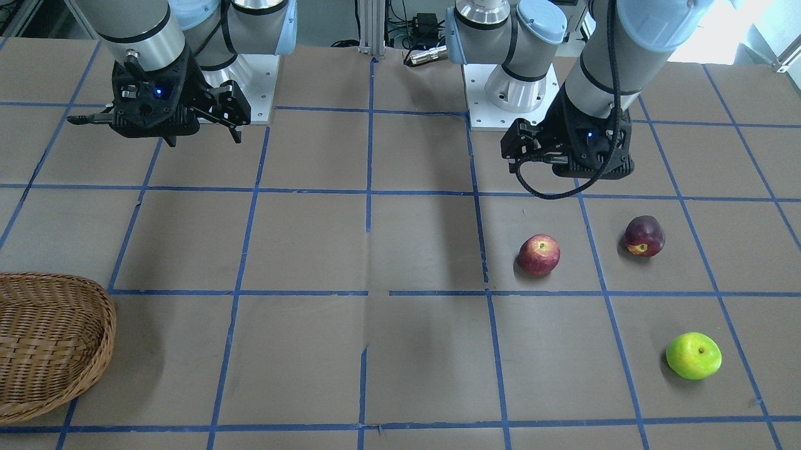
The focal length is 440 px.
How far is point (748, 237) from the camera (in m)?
0.955
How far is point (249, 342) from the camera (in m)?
0.797
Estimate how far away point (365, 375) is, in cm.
77.3
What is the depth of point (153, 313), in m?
0.812
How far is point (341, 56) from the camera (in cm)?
118.2
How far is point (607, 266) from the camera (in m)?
0.904
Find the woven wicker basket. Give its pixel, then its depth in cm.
(57, 332), 77.1 cm
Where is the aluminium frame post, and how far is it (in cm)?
(372, 12), 108.8 cm
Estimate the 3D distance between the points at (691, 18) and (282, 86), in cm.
94.9
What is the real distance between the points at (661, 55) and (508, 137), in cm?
21.7
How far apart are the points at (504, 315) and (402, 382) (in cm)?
23.1
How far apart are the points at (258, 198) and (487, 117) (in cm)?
58.1
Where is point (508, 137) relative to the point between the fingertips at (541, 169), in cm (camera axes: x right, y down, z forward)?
-6.7, -3.3, -6.9
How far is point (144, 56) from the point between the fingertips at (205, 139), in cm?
19.6
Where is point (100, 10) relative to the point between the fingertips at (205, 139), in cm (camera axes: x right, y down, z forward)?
1.3, -6.7, -23.9
